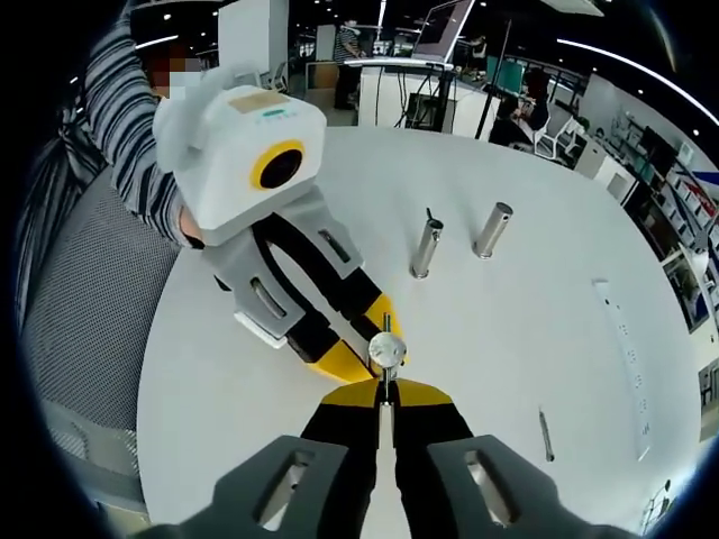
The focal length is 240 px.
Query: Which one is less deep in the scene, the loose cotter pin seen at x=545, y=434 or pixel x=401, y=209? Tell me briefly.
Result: The loose cotter pin seen at x=545, y=434, it seems.
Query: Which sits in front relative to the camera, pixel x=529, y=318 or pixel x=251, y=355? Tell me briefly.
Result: Closer: pixel x=251, y=355
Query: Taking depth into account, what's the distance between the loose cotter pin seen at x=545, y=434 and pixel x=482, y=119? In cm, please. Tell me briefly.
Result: About 195.1 centimeters apart.
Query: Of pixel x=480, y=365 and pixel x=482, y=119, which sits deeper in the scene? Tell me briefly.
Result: That would be pixel x=482, y=119.
